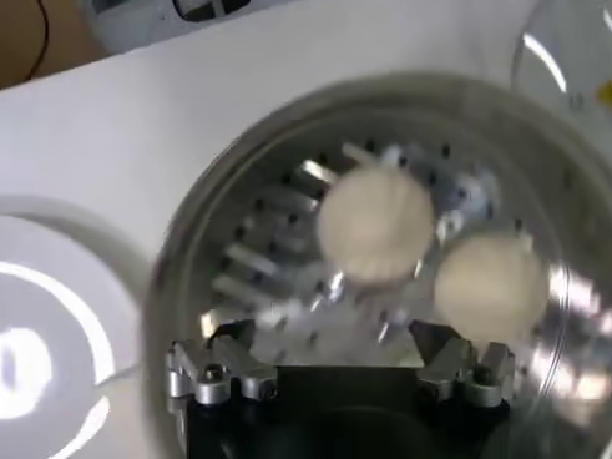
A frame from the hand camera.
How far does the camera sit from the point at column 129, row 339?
It's about 40.2 centimeters away.
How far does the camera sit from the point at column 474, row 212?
It's about 29.1 centimeters away.
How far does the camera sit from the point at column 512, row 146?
It's about 26.9 centimeters away.
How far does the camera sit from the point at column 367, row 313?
It's about 29.2 centimeters away.
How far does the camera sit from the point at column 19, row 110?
It's about 40.0 centimeters away.
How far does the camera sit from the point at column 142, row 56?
It's about 41.1 centimeters away.
